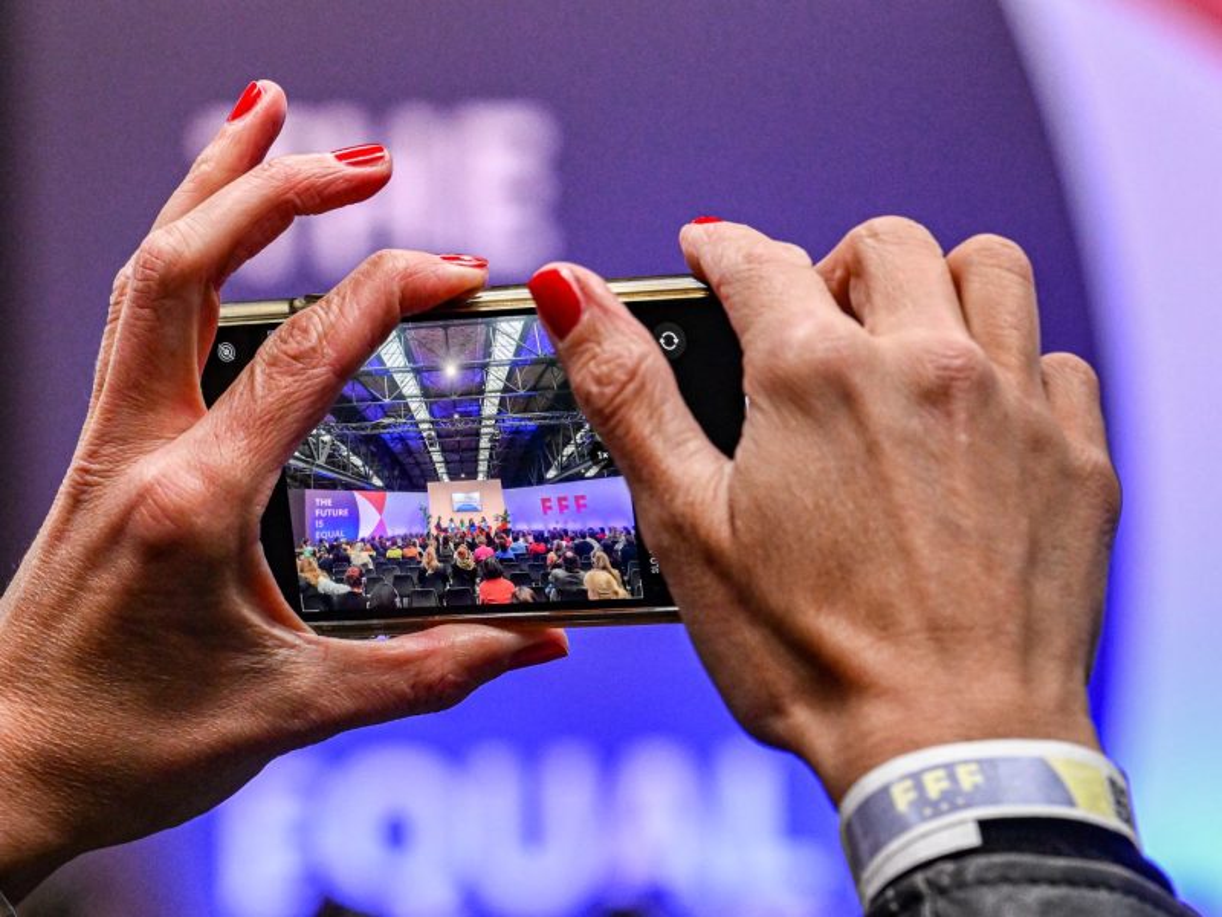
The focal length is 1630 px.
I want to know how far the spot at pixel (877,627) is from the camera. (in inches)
9.6 inches
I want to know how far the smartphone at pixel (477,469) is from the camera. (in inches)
14.5 inches
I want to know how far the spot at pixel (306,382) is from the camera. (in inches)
11.8 inches
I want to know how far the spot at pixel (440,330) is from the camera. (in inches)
13.8 inches
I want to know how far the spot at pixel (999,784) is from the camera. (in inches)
8.9 inches
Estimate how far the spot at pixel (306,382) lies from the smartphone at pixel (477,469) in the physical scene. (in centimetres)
7.5 centimetres
